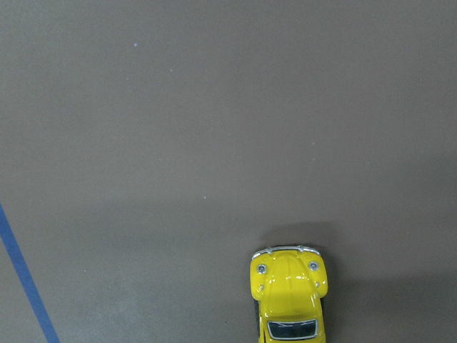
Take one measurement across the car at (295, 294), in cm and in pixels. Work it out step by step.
Actual span ~ 4.5 cm
Edge pixels: (251, 294), (325, 294)
Span in the image = 325 - 251 = 74 px
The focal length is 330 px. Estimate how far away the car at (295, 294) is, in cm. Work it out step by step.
Depth = focal length * actual span / span in the image = 330 * 4.5 / 74 = 20.1 cm
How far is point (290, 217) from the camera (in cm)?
21.1
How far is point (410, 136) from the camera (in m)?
0.19
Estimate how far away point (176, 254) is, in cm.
22.5
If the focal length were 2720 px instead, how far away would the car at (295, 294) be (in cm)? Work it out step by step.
Depth = focal length * actual span / span in the image = 2720 * 4.5 / 74 = 165.4 cm
